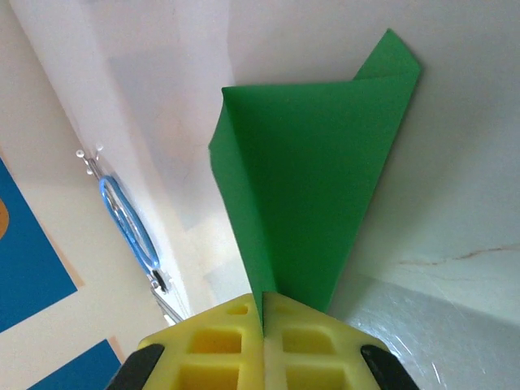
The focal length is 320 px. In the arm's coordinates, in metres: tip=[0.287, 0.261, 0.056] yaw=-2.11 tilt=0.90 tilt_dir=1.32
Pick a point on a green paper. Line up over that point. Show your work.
Green paper: pixel (317, 186)
Where the gripper would land: (350, 243)
Error right in the picture ≈ -0.017 m
Error up in the picture ≈ 0.017 m
Picture right, in the arm's axes = (cos(yaw), sin(yaw)) = (cos(-2.11), sin(-2.11)) = (-0.513, -0.858)
Picture up, in the arm's axes = (-sin(yaw), cos(yaw)) = (0.858, -0.513)
Move = error right × picture right + error up × picture up = -0.017 × (-0.513, -0.858) + 0.017 × (0.858, -0.513) = (0.023, 0.006) m
New position = tip + move = (0.287, 0.261) + (0.023, 0.006) = (0.310, 0.267) m
Length of the move = √(0.023² + 0.006²) = 0.024 m
Lined up before moving (within 0.02 m)? 0.024 ≥ 0.02, so no
